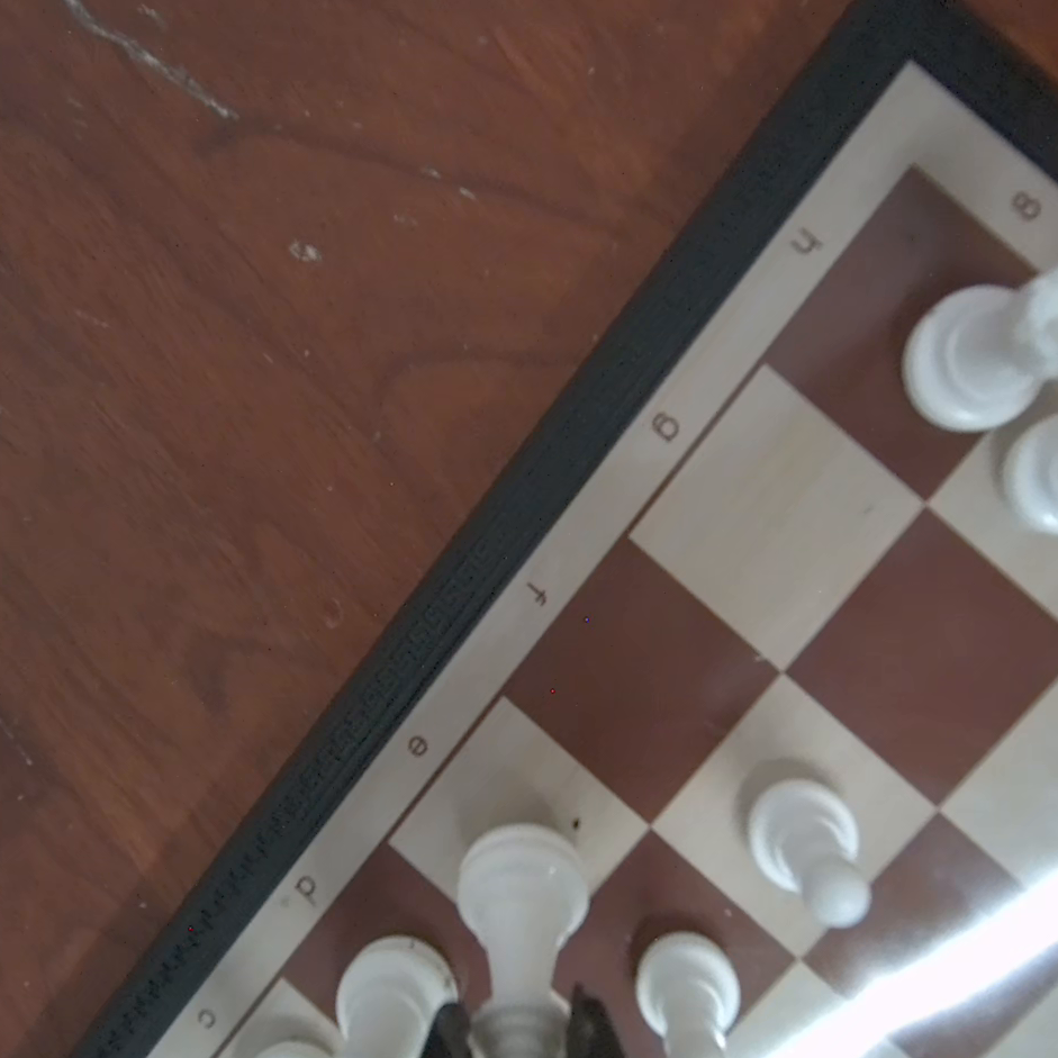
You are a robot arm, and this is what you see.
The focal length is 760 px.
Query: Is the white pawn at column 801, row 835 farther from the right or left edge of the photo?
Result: left
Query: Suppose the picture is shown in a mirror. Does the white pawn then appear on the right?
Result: no
